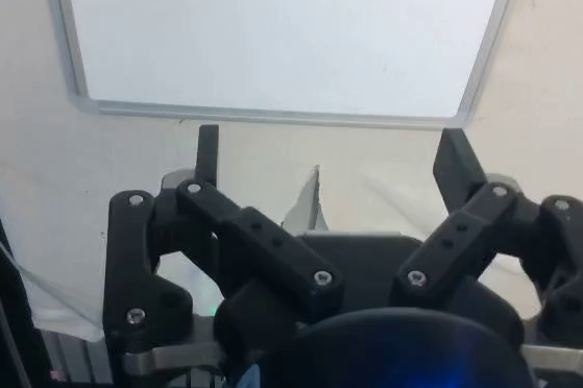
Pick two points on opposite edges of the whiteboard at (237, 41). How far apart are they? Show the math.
Actual size ~ 36.4 cm
Opposite edges: (78, 41), (481, 41)
Apparent size = 481 - 78 = 403 px
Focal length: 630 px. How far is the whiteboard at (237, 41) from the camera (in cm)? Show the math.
Depth = focal length * actual size / apparent size = 630 * 36.4 / 403 = 56.9 cm
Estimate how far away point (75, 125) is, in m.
0.656
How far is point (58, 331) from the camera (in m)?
0.943
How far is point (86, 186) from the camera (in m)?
0.722
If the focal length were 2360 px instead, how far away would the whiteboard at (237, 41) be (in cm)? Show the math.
Depth = focal length * actual size / apparent size = 2360 * 36.4 / 403 = 213.2 cm
